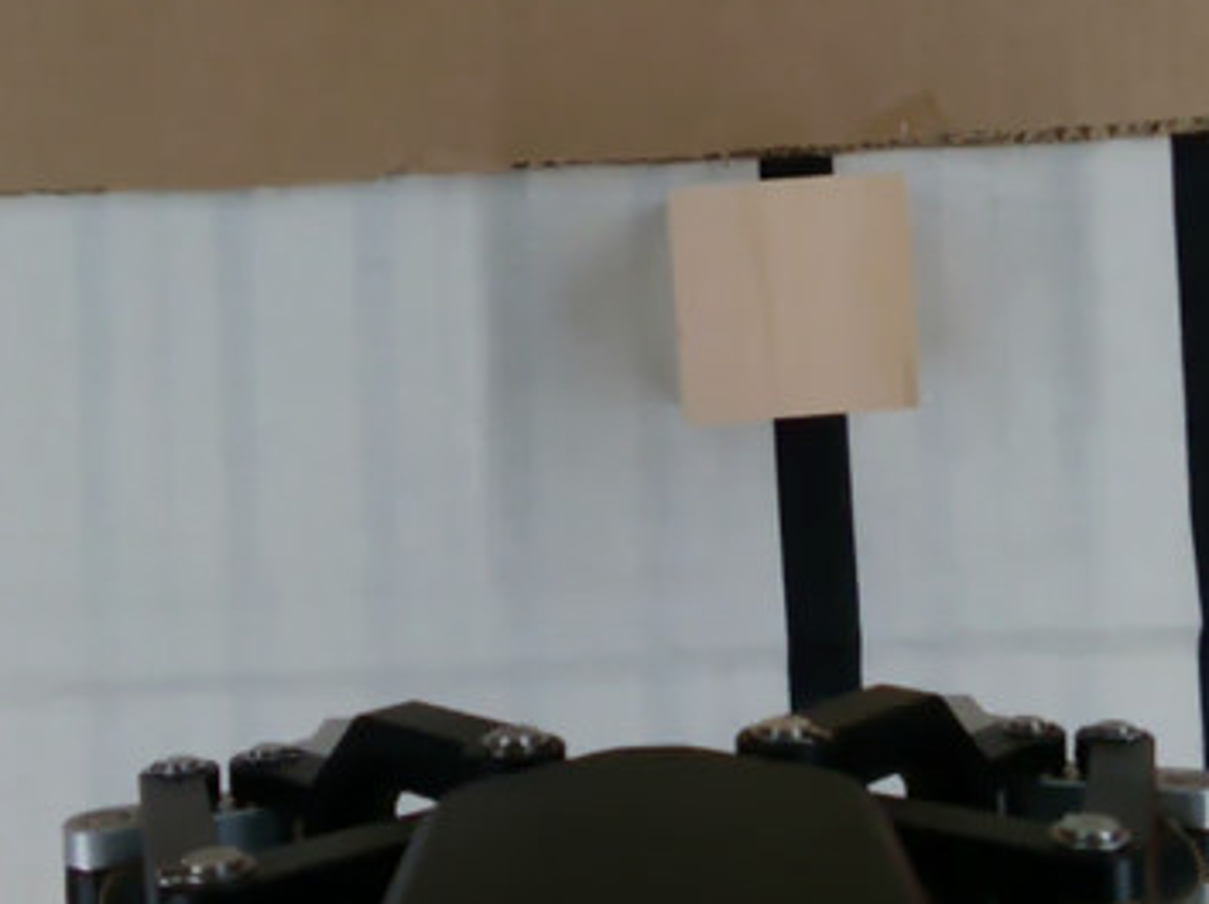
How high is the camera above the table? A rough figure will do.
The camera is at 17 inches.
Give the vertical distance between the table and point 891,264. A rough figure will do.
It's 2 inches up.
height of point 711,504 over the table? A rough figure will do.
It's 0 inches up.
